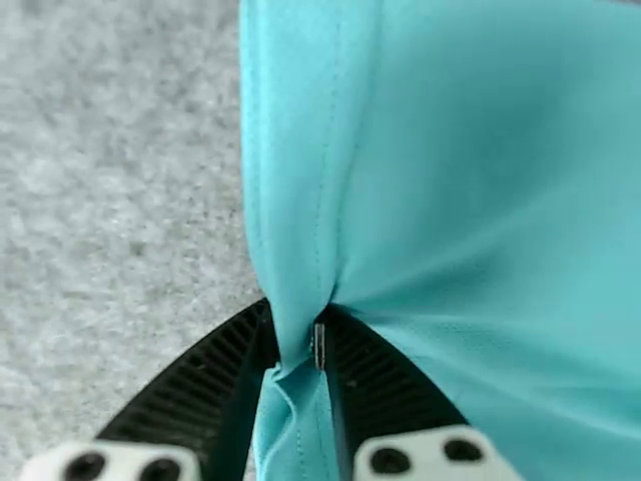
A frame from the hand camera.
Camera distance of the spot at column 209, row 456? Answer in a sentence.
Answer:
The distance between the lens and the spot at column 209, row 456 is 3.1 inches.
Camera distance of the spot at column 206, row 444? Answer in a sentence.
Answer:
The distance between the lens and the spot at column 206, row 444 is 3.2 inches.
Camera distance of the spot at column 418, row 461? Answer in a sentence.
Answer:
The distance between the lens and the spot at column 418, row 461 is 2.9 inches.
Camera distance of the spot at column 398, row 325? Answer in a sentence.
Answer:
The distance between the lens and the spot at column 398, row 325 is 5.3 inches.
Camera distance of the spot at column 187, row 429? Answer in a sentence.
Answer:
The distance between the lens and the spot at column 187, row 429 is 3.3 inches.
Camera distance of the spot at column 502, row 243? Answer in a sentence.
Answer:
The distance between the lens and the spot at column 502, row 243 is 4.8 inches.
